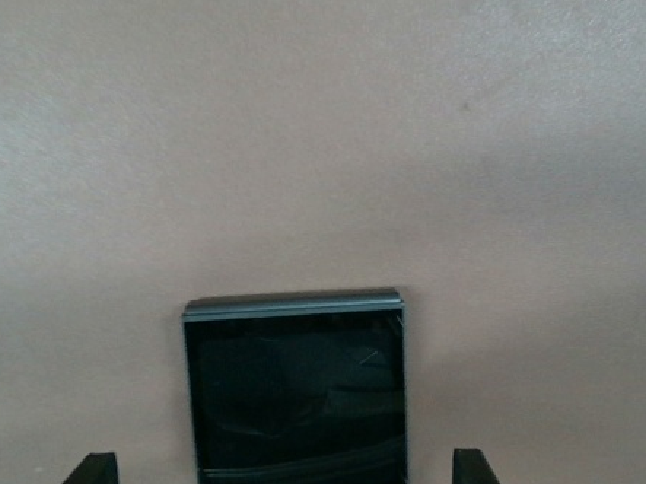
How far from the camera would you say the point at <487, 347> is? Answer: 20.0cm
What is the Euclidean distance between the squarish phone at <298, 417> and the point at <61, 59>? Answer: 13.9cm
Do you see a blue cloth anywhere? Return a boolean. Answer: false
Camera distance of the point at <549, 333>? Answer: 20.0cm
